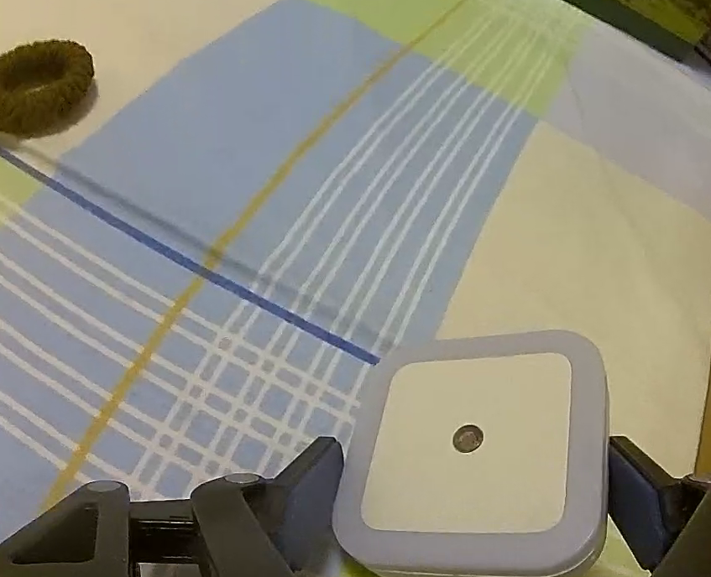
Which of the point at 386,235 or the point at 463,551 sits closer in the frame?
the point at 463,551

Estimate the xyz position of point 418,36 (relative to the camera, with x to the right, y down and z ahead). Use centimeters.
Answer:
(2.9, -13.1, 30.9)

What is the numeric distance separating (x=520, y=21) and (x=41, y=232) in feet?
0.99

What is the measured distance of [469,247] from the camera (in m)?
0.23

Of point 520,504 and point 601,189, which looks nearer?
point 520,504

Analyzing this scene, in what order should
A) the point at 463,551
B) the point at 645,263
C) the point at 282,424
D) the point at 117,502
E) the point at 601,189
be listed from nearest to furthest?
the point at 117,502 → the point at 463,551 → the point at 282,424 → the point at 645,263 → the point at 601,189

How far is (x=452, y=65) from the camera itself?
299 mm

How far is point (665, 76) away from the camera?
15.06 inches

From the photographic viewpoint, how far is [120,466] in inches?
5.92

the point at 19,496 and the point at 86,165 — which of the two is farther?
the point at 86,165

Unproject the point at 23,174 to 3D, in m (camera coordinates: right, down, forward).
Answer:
(-0.116, -0.039, 0.193)

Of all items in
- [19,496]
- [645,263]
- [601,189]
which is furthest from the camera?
[601,189]

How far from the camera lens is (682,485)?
0.09 meters

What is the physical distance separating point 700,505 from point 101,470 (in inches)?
5.37

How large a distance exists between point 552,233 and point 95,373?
0.18 m

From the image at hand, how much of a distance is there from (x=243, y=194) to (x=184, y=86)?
0.06 m

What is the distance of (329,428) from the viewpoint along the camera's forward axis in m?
0.17

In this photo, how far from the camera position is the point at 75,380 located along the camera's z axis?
16.0cm

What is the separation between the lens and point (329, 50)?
278 millimetres

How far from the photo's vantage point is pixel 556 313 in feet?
0.73

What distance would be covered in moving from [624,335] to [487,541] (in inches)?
5.69

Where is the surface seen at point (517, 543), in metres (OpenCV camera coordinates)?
(0.029, 0.047, 0.106)

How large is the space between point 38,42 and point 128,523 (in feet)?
0.68
